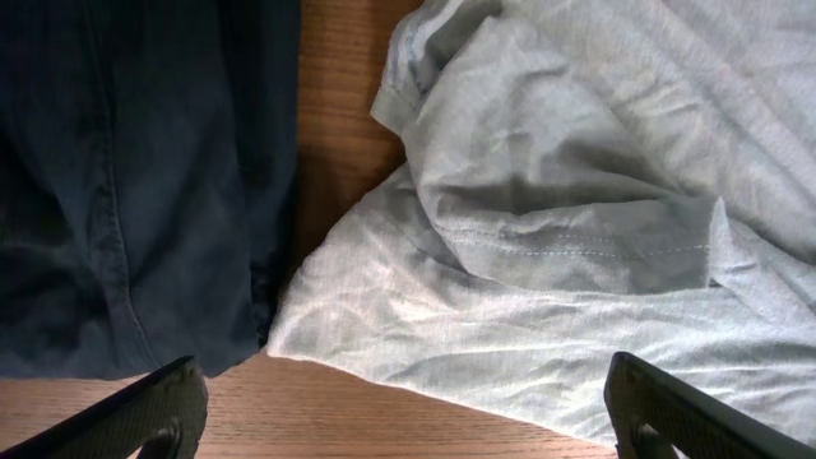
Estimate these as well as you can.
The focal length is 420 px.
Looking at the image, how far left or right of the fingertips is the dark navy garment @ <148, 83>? left by 7.9 cm
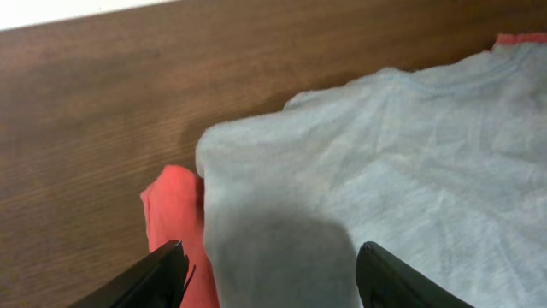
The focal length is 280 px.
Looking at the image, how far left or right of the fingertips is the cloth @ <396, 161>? right by 5.7 cm
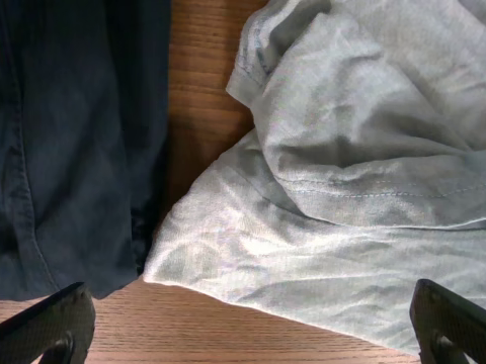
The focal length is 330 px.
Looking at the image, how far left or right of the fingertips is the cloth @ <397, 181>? right by 6.9 cm
